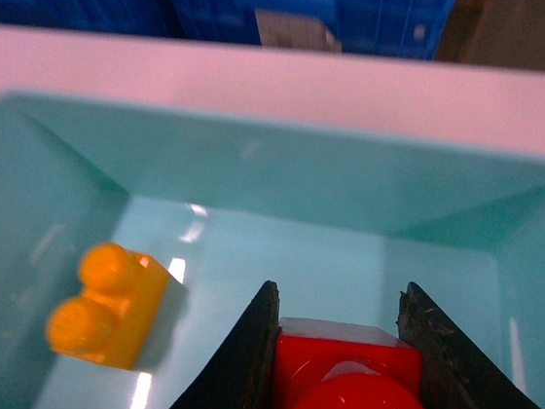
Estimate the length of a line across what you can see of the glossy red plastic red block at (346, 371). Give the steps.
Actual span ≈ 3.1 cm
Edge pixels: (274, 371), (420, 371)
Span in the image = 420 - 274 = 146 px
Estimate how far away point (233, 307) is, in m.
0.266
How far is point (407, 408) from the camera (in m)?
0.064
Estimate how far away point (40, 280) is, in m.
0.245
